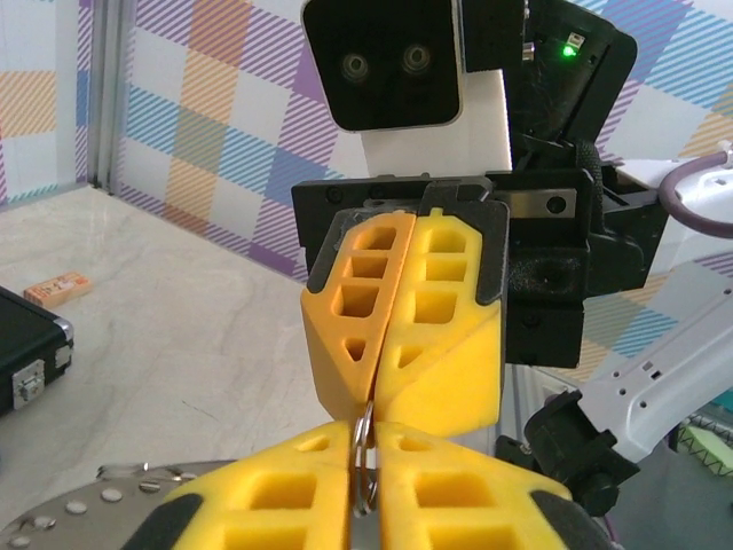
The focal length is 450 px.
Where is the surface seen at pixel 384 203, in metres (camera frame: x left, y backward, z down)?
(-0.008, -0.151, -0.025)

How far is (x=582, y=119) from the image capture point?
0.211m

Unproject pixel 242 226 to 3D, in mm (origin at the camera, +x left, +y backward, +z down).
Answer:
(206, -788, -88)

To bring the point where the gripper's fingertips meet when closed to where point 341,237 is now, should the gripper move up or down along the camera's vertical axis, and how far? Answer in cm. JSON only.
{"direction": "up", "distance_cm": 4.6}

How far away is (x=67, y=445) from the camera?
375 mm

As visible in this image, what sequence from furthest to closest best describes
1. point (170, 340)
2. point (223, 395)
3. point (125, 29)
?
point (125, 29)
point (170, 340)
point (223, 395)

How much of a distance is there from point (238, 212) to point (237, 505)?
755 millimetres

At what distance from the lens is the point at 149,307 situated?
54.6cm

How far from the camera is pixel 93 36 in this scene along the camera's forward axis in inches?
26.40

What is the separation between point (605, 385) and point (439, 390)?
1.241 ft

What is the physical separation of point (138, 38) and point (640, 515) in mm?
960

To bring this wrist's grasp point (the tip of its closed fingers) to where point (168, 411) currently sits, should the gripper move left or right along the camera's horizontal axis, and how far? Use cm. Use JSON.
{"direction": "left", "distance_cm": 18.7}

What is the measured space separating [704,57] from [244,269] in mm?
658

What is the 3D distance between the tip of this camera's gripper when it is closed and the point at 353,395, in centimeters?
1.1

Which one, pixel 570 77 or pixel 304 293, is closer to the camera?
pixel 304 293

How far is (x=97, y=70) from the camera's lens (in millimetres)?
696

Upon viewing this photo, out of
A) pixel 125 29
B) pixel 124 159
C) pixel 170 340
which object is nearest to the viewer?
pixel 170 340

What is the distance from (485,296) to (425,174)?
2.62 inches

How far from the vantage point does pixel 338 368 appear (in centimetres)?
9.9

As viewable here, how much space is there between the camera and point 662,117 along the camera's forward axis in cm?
56.9

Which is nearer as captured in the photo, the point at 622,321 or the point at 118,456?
the point at 118,456

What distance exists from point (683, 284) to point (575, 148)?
57.1 cm

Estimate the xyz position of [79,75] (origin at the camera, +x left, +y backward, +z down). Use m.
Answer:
(0.431, -0.684, -0.310)

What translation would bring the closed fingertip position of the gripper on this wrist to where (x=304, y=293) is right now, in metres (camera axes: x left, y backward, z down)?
(0.015, -0.024, -0.031)

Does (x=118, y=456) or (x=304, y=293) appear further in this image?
(x=118, y=456)

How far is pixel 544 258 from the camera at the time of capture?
15.0 cm

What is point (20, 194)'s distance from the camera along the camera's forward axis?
66.7 centimetres
